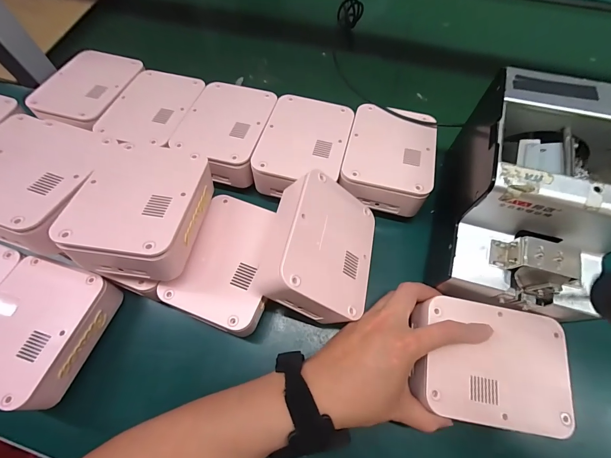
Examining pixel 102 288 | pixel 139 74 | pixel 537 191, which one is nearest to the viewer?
pixel 537 191

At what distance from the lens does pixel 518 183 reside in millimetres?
234

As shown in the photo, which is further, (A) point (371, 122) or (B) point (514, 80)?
(A) point (371, 122)

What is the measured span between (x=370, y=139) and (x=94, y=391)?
0.412 m

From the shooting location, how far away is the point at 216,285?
30.5 centimetres

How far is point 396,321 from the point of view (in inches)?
10.52

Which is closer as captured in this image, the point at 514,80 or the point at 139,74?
the point at 514,80

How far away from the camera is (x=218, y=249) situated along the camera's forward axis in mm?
321

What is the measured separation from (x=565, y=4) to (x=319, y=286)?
68.9 centimetres

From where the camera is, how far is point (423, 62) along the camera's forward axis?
1.636 ft

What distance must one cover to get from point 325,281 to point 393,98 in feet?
1.107

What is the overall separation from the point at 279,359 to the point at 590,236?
0.293m

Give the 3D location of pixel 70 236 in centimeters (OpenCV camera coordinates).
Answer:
(-18.8, 0.6, 25.4)

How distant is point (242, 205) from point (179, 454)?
0.223 m

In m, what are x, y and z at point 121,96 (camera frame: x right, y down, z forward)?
(-0.232, -0.168, 0.400)

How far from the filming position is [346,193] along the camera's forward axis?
332 mm

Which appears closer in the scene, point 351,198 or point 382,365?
point 382,365

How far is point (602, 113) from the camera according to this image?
249 millimetres

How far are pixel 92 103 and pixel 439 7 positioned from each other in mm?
575

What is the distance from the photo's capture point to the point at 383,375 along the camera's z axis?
0.809 ft

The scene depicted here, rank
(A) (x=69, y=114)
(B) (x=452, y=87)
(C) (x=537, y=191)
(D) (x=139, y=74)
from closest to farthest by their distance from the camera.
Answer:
(C) (x=537, y=191) → (A) (x=69, y=114) → (D) (x=139, y=74) → (B) (x=452, y=87)

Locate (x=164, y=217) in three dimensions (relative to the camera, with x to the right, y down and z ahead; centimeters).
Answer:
(-12.0, -1.0, 27.1)

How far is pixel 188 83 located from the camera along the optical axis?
1.363 feet
